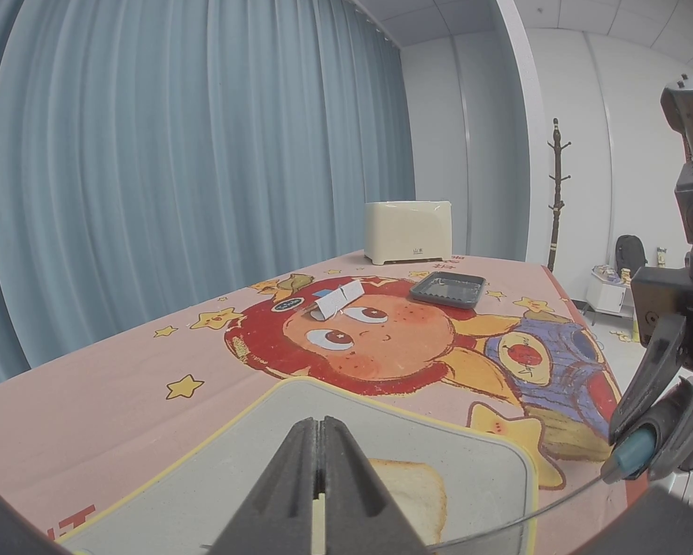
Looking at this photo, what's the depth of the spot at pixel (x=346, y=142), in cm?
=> Roughly 158.4 centimeters.
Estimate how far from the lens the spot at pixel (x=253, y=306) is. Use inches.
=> Roughly 14.8 inches.
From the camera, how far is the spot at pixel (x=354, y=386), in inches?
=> Roughly 7.6 inches.
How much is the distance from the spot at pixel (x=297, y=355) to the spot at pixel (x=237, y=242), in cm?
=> Roughly 88.4 centimeters.
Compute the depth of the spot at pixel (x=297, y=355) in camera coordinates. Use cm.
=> Roughly 23.8 centimeters.
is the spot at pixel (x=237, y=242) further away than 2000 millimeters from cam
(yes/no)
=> No.
